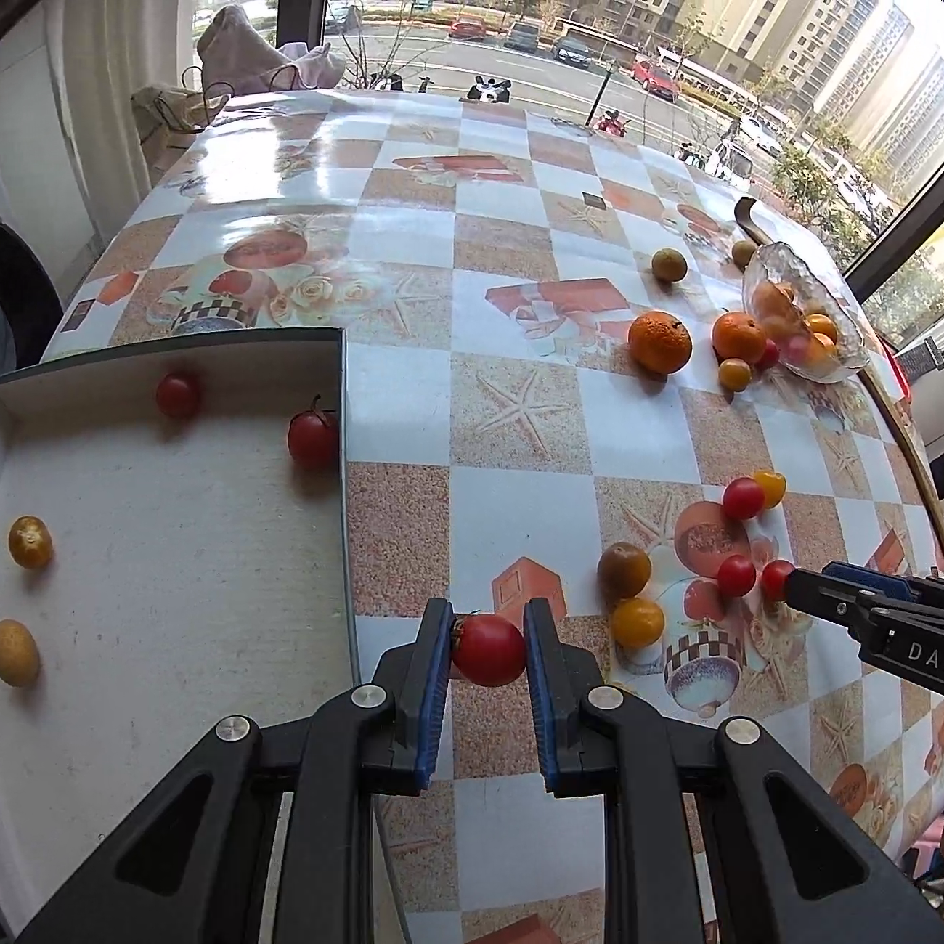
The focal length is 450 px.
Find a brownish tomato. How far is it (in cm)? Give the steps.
Position in the image: (624, 568)
Edge pixels: (611, 595), (635, 546)
Span in pixels = sqrt((635 - 611)^2 + (595 - 546)^2) = 55 px
Physical span ≈ 2.2 cm
Distance from the camera = focal length * physical span / span in pixels = 450 * 2.2 / 55 = 18.0 cm
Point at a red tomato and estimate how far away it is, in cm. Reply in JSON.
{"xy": [489, 650], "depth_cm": 10.5}
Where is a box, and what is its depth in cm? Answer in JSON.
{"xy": [343, 407], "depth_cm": 15.0}
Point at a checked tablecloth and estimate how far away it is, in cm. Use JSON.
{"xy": [405, 385], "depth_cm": 20.1}
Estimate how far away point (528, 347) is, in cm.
22.6
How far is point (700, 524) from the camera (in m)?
0.21
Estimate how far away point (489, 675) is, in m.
0.10
